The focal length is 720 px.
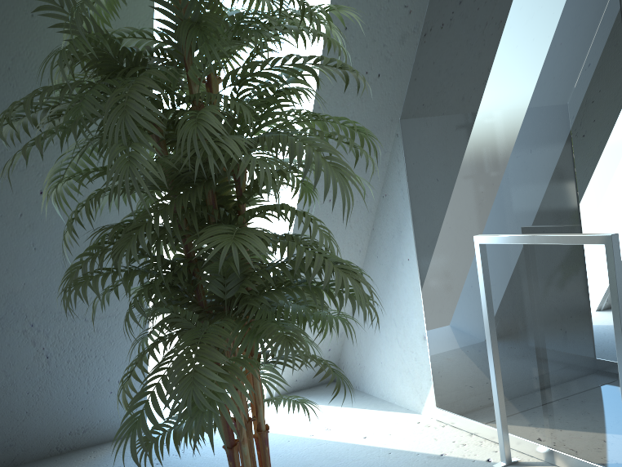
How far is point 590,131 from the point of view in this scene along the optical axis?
225 cm

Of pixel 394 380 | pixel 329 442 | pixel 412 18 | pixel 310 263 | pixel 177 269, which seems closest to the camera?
pixel 310 263

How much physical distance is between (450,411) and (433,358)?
0.78ft

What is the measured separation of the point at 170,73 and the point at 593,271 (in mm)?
1470

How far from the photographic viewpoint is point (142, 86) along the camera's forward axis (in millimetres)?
1604

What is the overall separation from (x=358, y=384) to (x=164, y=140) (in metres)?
2.36

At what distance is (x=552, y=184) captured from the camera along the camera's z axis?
2425mm

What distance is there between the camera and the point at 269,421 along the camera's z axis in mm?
3595

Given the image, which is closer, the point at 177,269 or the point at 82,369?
the point at 177,269

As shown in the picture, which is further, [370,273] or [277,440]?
[370,273]

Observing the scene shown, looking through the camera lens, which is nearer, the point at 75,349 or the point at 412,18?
the point at 412,18

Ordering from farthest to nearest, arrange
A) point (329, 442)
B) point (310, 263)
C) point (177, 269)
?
point (329, 442) > point (177, 269) > point (310, 263)

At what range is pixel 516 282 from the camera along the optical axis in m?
2.66

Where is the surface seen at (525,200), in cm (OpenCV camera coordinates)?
(76, -12, 255)

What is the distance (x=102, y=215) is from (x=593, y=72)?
1.83 metres

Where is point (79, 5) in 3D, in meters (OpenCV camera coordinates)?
(-0.51, -0.50, 1.61)

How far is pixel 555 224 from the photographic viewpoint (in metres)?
2.44

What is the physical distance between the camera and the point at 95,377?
10.9ft

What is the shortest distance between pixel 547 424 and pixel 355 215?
131 centimetres

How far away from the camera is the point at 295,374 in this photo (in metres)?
3.98

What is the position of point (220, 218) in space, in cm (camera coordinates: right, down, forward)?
(-24, -4, 190)

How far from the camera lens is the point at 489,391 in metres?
2.90

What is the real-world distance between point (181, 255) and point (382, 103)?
138cm
